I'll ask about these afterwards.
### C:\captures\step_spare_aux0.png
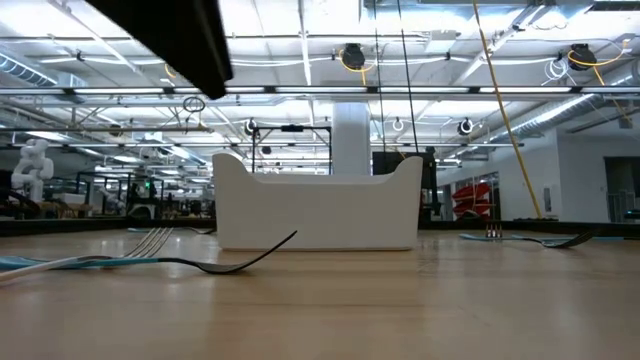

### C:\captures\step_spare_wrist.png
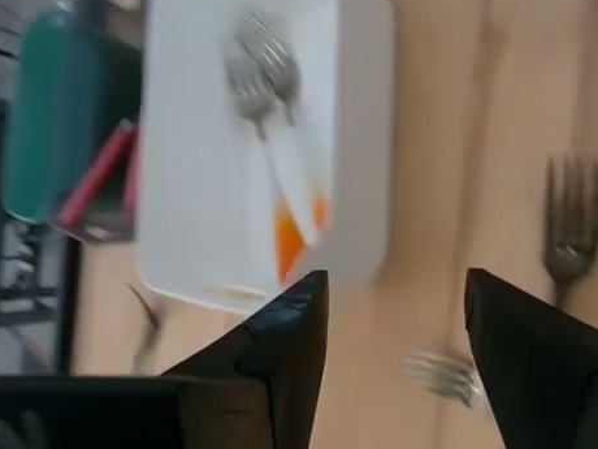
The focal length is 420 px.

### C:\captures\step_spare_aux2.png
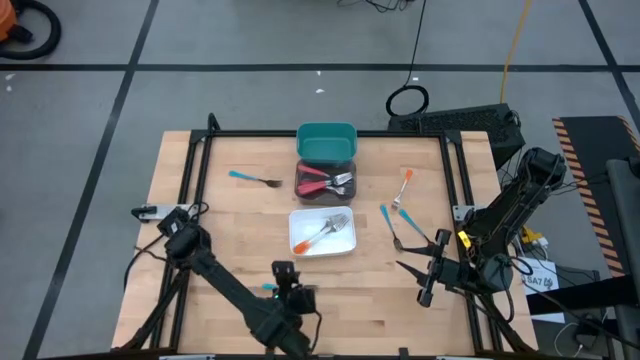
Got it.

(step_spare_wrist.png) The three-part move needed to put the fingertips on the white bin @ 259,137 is 7.8 centimetres to the left, 0.7 centimetres up and 21.0 centimetres forward.
